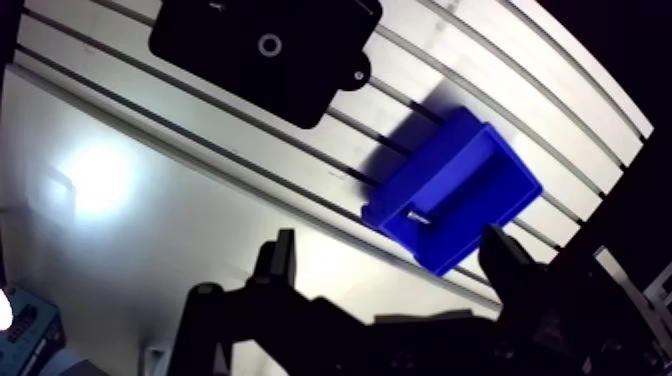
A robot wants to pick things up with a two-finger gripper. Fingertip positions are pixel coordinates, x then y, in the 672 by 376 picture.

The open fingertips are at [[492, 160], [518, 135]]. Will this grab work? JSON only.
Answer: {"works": true}

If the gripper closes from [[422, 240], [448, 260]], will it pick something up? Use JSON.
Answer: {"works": false, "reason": "off_balance"}

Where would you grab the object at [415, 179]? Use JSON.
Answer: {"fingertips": [[423, 135], [456, 166]]}

